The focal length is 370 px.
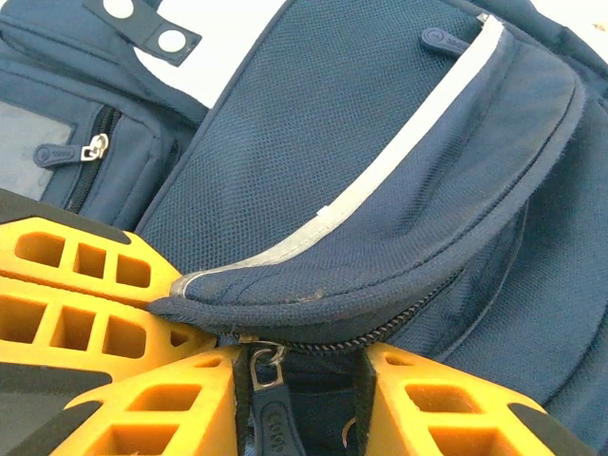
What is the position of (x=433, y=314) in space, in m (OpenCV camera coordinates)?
(0.042, 0.029, 0.121)

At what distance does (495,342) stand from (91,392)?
0.378 feet

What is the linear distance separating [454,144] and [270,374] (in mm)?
88

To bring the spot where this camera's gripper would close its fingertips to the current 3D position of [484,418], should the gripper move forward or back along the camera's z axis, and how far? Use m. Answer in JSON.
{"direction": "back", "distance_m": 0.034}

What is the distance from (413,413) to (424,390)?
0.01 meters

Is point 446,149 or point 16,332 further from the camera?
point 446,149

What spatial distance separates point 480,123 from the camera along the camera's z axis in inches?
4.79

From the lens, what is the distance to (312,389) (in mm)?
121

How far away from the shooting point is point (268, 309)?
0.252 ft

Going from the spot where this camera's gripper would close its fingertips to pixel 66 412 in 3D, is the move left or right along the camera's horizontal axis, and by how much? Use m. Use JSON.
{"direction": "left", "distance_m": 0.040}

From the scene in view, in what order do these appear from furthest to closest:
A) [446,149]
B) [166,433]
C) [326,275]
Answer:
[446,149] → [326,275] → [166,433]

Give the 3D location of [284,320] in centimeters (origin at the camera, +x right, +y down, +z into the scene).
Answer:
(-0.4, 1.9, 7.5)

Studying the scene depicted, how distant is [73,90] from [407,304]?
199mm

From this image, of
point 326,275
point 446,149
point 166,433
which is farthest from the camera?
point 446,149

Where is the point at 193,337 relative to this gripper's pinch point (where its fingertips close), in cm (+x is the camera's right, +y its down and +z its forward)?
(-3.2, -0.5, 0.8)

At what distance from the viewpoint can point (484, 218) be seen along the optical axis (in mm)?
84

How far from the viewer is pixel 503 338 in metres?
0.12

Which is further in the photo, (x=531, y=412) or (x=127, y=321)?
(x=127, y=321)

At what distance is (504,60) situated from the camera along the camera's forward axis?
0.13 m

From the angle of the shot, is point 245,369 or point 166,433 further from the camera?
point 245,369

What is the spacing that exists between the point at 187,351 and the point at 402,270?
62 millimetres

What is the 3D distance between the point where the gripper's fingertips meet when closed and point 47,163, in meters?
0.17

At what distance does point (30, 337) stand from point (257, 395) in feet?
0.17

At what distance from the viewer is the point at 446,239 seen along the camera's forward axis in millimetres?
81

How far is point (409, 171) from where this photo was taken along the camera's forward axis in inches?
4.48

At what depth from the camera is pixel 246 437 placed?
0.09 metres

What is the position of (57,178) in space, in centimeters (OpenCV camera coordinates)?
(-12.2, -2.4, 18.0)
